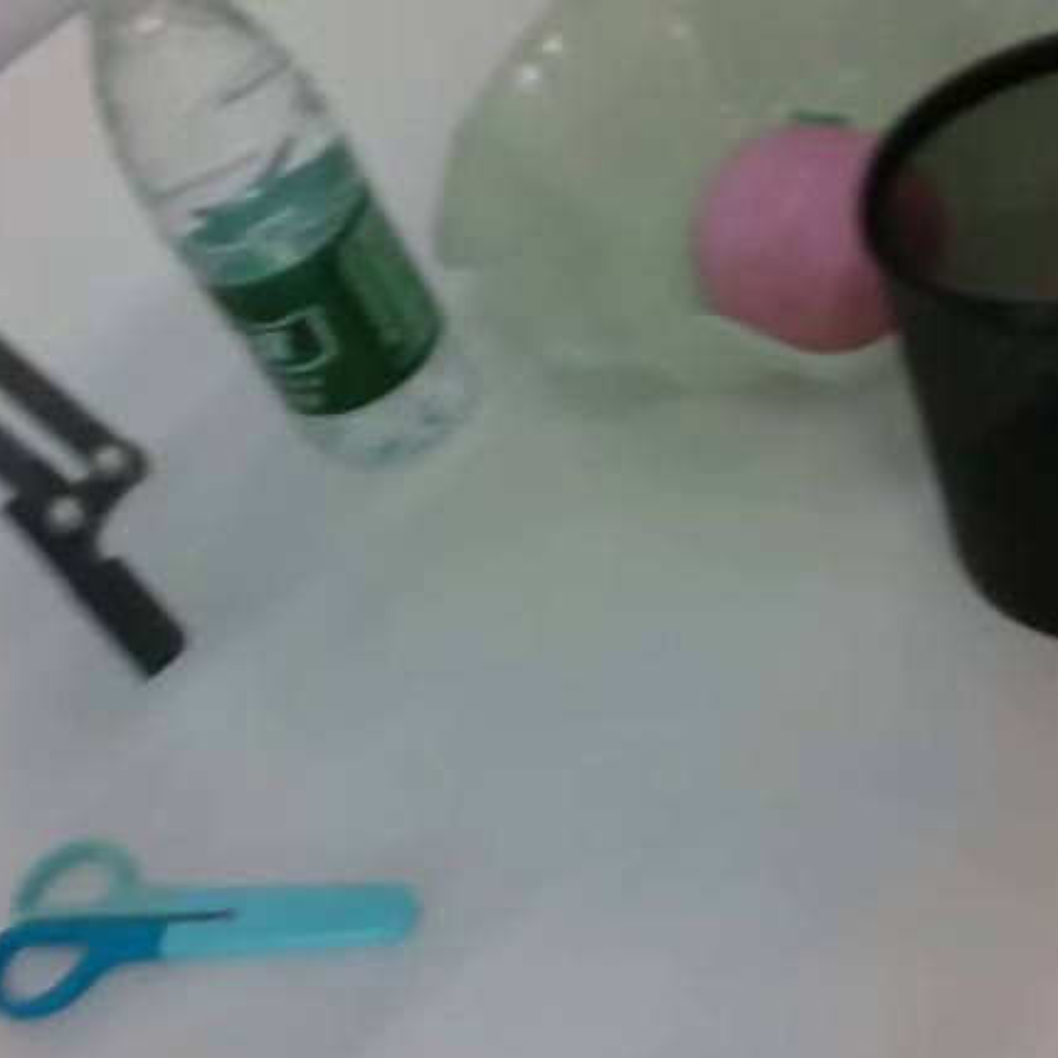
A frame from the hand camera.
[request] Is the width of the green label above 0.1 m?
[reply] No.
